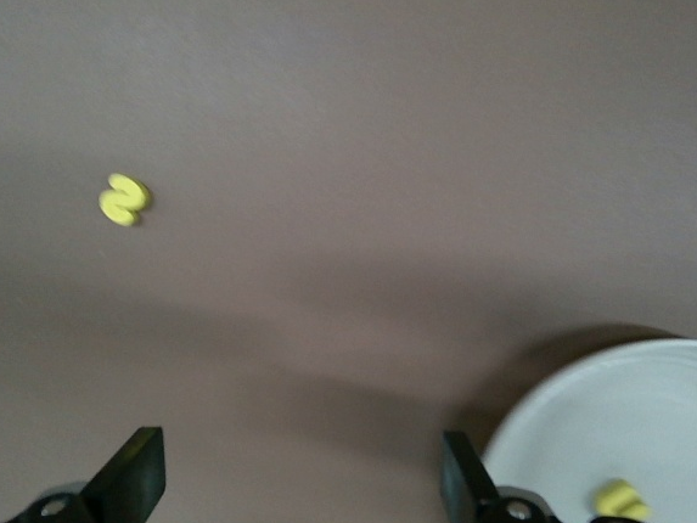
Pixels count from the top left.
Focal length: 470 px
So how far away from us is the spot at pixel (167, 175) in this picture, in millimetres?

255 mm

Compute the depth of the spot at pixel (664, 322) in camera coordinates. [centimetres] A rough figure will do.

26 cm

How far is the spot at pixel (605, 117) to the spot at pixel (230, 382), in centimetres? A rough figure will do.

25 cm

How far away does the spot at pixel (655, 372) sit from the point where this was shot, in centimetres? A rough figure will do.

26 cm

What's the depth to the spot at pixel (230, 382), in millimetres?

274 mm

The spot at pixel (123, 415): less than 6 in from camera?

no

